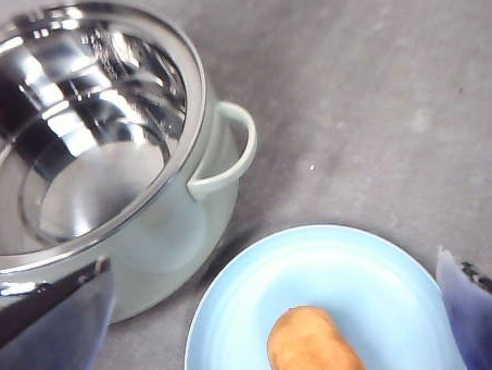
### Check the distance from my fingertips to the potato. I need it in millimetres. Tell me briefly.
206 millimeters from the fingertips.

